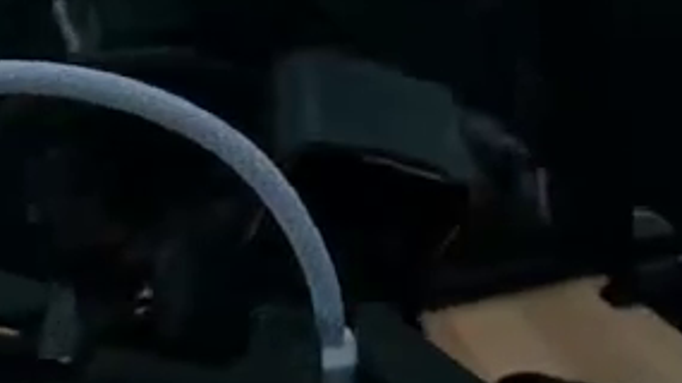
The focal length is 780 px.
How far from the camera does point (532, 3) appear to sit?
0.549 m

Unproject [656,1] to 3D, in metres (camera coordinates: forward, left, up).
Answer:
(0.540, -0.207, 0.126)

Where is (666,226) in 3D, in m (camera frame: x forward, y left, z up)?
(0.576, -0.228, -0.025)

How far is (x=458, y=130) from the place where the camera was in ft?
0.563

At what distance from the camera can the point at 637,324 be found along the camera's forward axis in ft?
1.657

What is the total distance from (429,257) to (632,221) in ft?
1.420

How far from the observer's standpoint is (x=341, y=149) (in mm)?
152

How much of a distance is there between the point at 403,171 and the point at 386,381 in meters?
0.083

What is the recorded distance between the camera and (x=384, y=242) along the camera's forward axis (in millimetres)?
172

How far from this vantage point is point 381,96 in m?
0.166

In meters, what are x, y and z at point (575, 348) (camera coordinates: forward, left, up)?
(0.491, -0.141, -0.096)

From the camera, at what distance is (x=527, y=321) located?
53.0 cm

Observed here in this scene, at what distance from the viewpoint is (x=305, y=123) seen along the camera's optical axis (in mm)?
154

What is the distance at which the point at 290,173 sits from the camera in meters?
0.154
